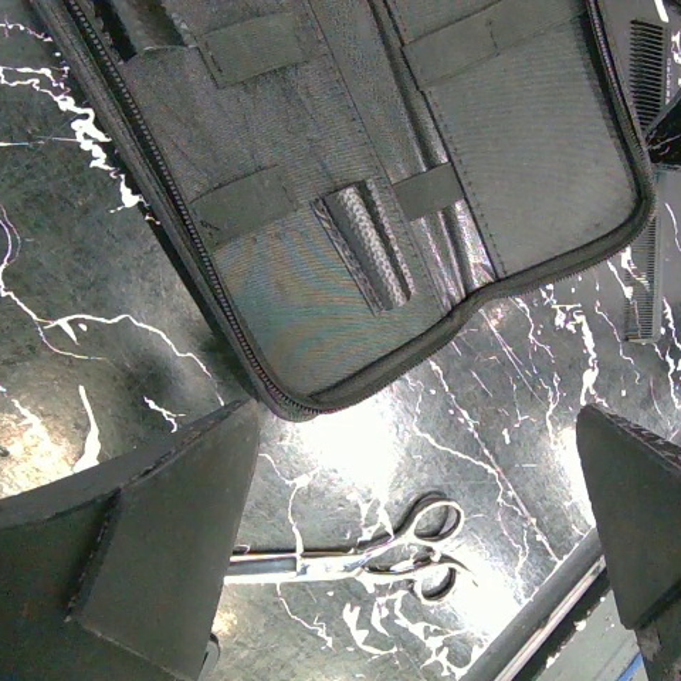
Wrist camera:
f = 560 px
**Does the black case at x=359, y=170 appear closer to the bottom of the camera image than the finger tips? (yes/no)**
No.

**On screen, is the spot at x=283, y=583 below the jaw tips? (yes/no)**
Yes.

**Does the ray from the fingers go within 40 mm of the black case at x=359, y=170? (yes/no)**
Yes

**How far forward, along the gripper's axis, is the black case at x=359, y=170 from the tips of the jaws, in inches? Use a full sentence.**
The approach-axis offset between the TCP and the black case at x=359, y=170 is 4.8 in.

